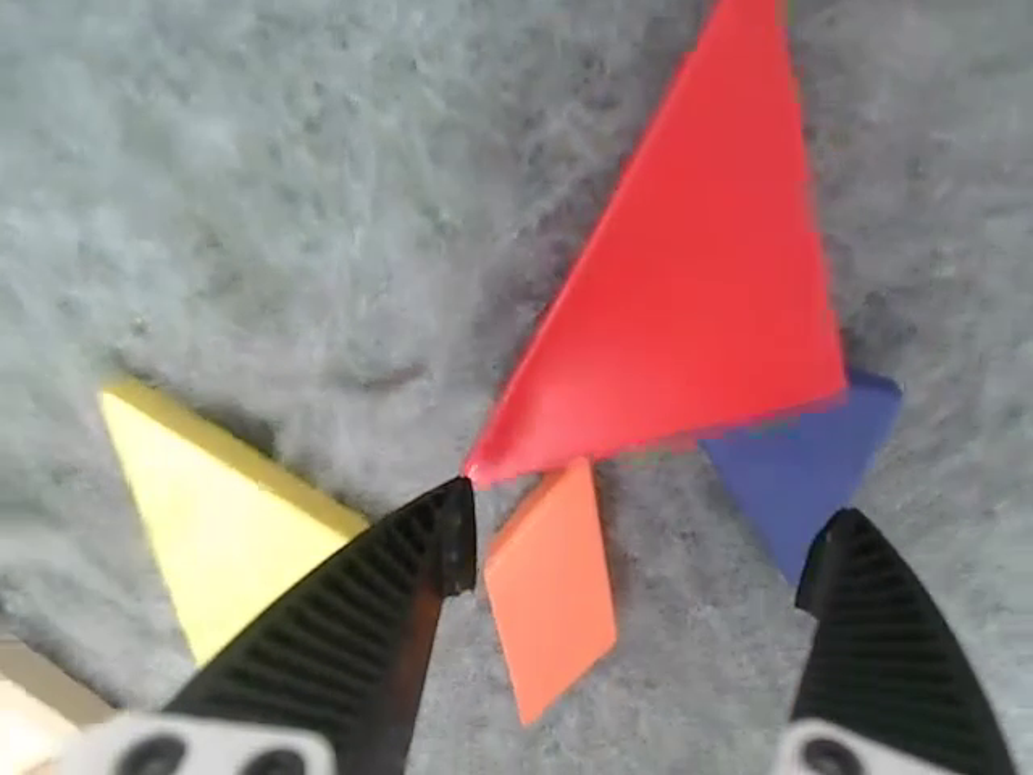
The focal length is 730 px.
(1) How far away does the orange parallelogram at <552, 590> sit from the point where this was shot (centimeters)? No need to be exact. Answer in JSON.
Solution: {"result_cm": 15}
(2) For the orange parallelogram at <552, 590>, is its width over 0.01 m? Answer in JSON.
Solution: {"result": true}
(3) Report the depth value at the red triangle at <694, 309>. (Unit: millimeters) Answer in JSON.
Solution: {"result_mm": 123}
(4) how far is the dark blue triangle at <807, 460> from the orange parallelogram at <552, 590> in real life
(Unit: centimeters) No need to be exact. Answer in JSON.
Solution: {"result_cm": 6}
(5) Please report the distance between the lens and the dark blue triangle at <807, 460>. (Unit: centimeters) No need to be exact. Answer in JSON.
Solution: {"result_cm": 14}
